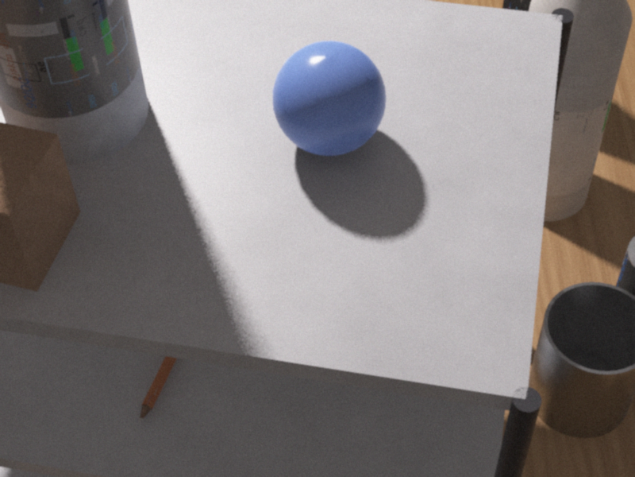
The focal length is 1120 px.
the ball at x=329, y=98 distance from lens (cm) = 62.6
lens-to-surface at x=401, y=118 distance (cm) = 69.5
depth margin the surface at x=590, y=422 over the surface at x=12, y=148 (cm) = 36.4
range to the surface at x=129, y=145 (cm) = 68.5
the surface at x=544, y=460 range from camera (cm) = 96.9
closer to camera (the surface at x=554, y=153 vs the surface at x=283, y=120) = surface at x=283, y=120
